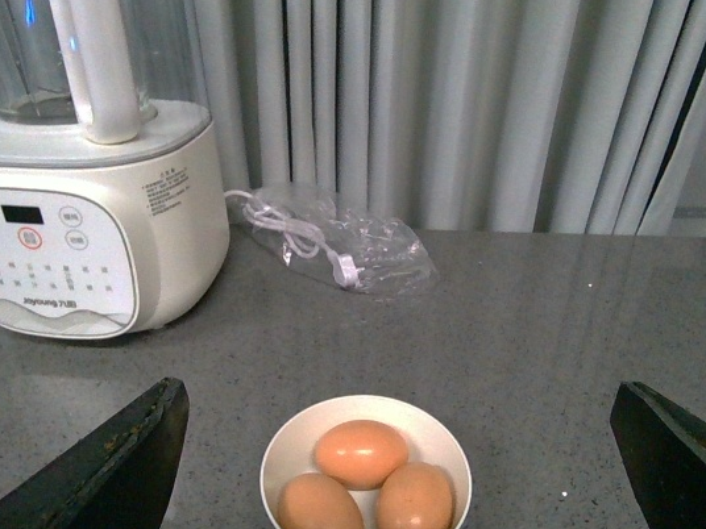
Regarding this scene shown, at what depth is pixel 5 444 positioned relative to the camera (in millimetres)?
360

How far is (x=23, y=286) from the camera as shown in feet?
1.342

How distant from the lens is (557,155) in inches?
26.18

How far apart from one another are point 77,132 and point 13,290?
5.34 inches

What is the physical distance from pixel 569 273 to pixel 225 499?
1.441ft

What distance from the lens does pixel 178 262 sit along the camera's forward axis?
1.425ft

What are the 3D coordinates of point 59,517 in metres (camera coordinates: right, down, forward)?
(-0.036, 0.031, 0.063)

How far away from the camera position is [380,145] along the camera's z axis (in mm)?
629

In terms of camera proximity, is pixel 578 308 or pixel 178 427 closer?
pixel 178 427

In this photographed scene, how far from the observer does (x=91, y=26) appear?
0.345 m

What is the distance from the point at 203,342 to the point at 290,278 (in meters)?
0.130

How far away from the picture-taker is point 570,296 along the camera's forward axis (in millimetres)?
544

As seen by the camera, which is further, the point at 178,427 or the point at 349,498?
the point at 349,498

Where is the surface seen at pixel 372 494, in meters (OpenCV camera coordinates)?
(0.012, 0.139, 0.311)

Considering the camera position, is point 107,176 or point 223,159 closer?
point 107,176

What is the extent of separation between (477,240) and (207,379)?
38.2cm

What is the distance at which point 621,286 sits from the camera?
564mm

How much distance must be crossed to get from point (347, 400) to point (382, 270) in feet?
0.734

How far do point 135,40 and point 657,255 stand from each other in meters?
0.597

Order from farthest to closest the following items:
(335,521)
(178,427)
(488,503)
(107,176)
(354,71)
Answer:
(354,71) → (107,176) → (488,503) → (335,521) → (178,427)

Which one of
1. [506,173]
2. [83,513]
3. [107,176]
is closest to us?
[83,513]

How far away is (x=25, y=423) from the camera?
1.237ft

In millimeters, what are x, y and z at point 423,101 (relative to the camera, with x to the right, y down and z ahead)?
(84, -194, 630)
